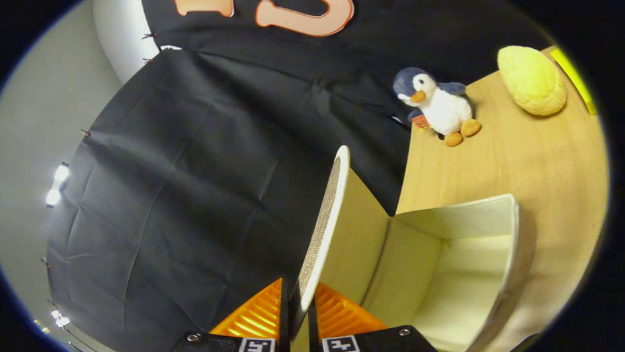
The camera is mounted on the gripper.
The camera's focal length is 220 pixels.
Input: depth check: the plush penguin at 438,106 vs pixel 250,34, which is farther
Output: Pixel 250,34
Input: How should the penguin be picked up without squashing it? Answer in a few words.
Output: Gently, around its body
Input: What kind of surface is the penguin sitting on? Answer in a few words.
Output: A light wooden tabletop
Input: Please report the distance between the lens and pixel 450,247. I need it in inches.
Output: 11.9 in
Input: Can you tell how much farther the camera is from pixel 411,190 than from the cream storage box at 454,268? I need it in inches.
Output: 12.4 in
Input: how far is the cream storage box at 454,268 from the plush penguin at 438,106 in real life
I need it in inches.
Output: 15.1 in
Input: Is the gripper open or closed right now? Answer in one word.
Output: Closed
